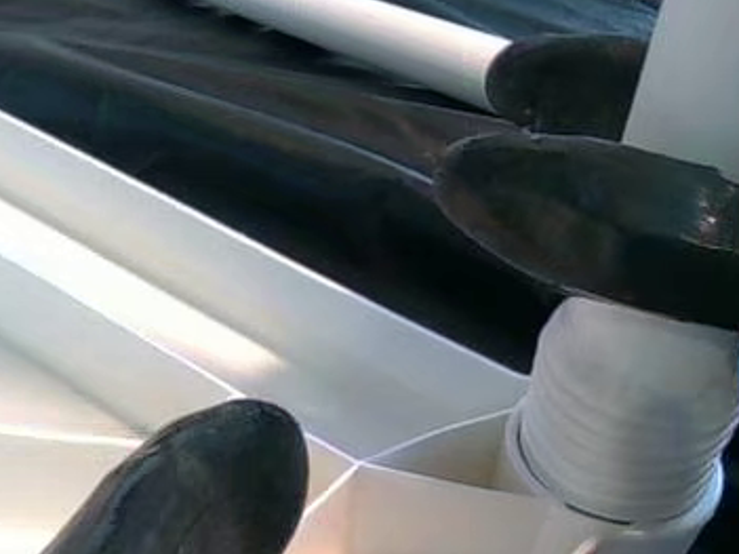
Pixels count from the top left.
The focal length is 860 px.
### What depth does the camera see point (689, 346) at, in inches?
Roughly 6.3 in from the viewpoint.

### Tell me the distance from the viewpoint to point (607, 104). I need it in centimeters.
19.8 cm or so.

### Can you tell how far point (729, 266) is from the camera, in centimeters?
Close to 12.8 cm.

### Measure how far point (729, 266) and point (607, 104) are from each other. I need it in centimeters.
Best guess: 8.0 cm.

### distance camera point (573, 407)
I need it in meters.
Its depth is about 0.179 m.

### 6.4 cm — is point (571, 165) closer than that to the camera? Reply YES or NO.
NO.

